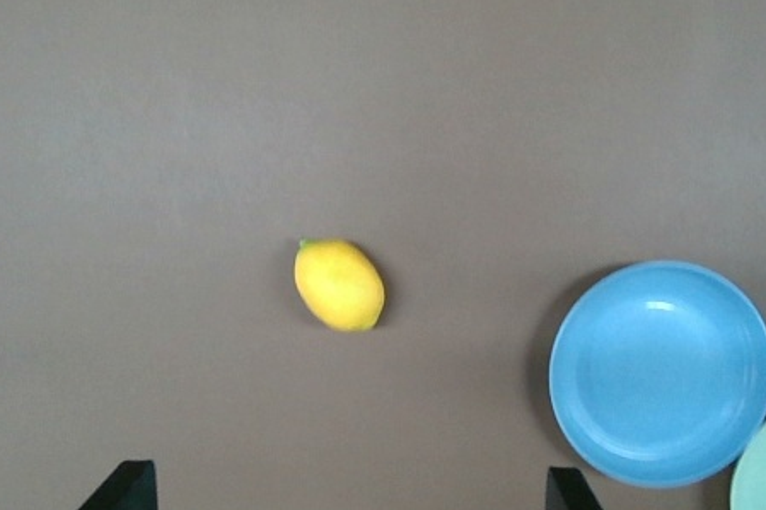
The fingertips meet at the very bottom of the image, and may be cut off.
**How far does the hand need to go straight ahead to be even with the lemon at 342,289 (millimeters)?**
378 millimeters

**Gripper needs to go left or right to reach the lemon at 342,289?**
left

